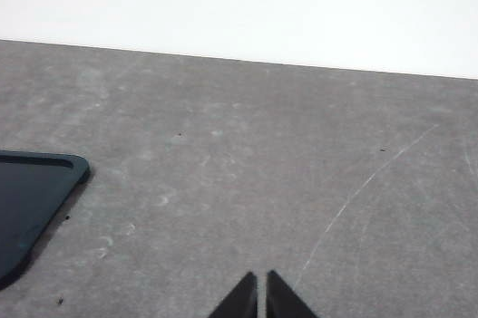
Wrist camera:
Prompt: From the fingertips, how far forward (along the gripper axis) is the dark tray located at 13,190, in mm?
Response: 206 mm.

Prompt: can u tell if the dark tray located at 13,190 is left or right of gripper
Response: Left.

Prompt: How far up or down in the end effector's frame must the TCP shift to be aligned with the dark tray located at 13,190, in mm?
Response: 51 mm down.

